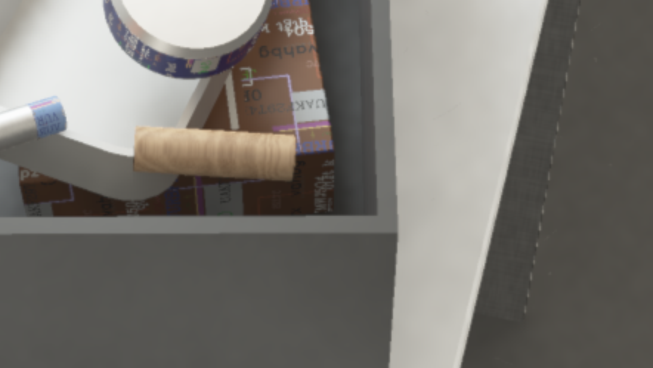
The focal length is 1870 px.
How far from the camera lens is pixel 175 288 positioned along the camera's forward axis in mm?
874

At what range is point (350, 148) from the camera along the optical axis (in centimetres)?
107.1

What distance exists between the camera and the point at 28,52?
1007 mm

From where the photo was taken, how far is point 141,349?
3.015 ft

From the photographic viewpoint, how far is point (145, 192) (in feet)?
3.137

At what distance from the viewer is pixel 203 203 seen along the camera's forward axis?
102.2 centimetres

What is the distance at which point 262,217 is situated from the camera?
2.758 feet

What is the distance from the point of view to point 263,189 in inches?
40.15

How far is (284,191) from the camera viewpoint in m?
1.023
